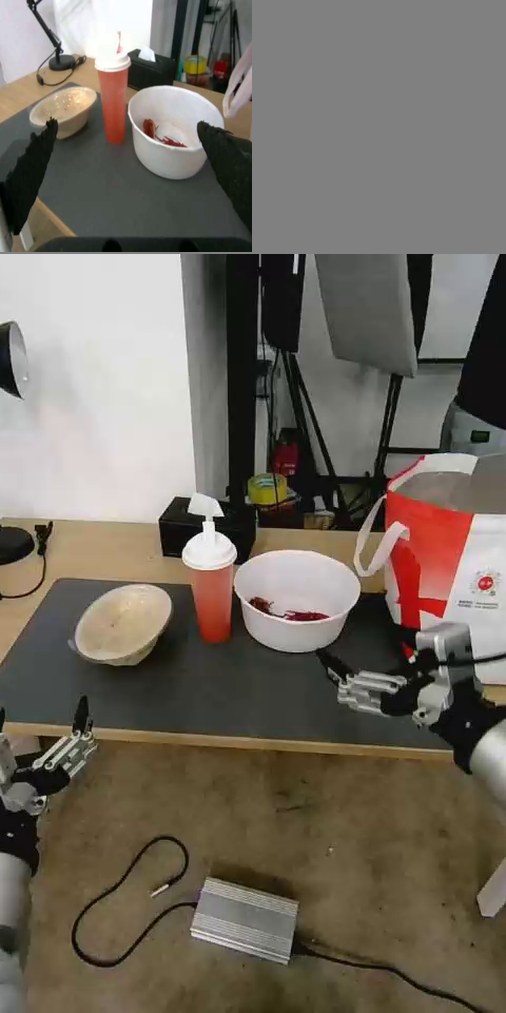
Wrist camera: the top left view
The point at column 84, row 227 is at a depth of 13.2 inches.
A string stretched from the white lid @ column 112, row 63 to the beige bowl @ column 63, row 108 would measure 10.0 inches.
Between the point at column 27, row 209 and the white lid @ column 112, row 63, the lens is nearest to the point at column 27, row 209.
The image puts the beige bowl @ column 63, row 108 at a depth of 22.3 inches.
